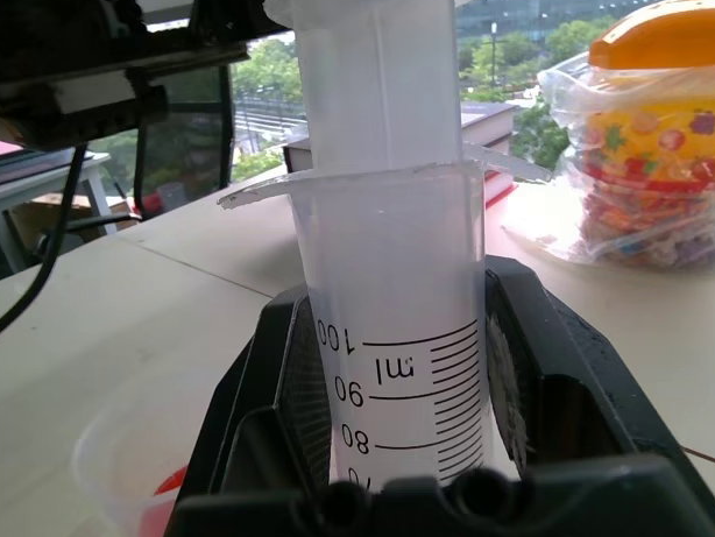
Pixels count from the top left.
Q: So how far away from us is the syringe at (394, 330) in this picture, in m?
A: 0.078 metres
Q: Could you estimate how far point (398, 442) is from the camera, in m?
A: 0.084 metres
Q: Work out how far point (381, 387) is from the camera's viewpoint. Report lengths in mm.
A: 81 millimetres
